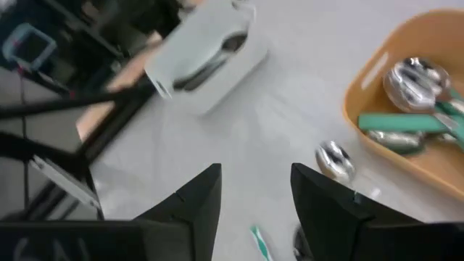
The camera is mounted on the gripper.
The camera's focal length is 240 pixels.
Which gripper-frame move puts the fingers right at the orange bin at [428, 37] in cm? Right by 19.0 cm, up by 6.2 cm and forward by 16.3 cm
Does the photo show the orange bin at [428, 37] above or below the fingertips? Above
